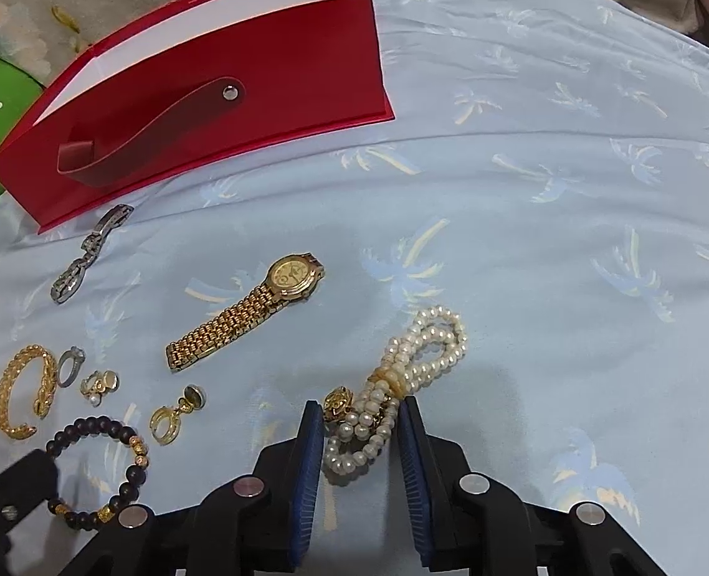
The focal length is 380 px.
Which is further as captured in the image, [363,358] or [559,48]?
[559,48]

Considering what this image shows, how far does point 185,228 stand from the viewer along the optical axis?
0.207 m

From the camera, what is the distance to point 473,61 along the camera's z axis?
29.0cm

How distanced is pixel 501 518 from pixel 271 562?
0.144ft

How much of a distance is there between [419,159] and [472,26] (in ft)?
0.850

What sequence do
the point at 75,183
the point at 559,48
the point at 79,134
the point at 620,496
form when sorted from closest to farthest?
the point at 620,496, the point at 79,134, the point at 75,183, the point at 559,48

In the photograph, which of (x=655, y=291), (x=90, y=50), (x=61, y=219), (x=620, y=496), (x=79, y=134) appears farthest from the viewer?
(x=90, y=50)

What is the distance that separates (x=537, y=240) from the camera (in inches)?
6.35

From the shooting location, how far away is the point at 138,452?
128mm

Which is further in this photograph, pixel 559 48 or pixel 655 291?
pixel 559 48

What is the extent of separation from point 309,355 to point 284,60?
0.570 feet

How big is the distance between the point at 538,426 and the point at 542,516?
0.058m

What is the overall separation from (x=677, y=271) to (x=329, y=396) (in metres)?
0.171

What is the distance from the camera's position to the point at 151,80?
192 mm

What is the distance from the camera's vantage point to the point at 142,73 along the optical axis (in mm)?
186

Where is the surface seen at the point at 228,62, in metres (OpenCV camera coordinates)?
(-0.075, -0.137, 0.195)

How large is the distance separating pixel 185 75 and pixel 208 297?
14.2 cm

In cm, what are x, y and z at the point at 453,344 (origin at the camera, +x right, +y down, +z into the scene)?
(3.6, 2.0, 13.7)

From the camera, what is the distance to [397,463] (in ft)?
0.381

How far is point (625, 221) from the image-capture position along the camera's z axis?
0.528 ft

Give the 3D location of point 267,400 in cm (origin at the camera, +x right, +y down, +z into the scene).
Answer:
(-3.3, 4.2, 13.8)

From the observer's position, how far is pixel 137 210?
0.235 metres

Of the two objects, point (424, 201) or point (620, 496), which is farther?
point (424, 201)
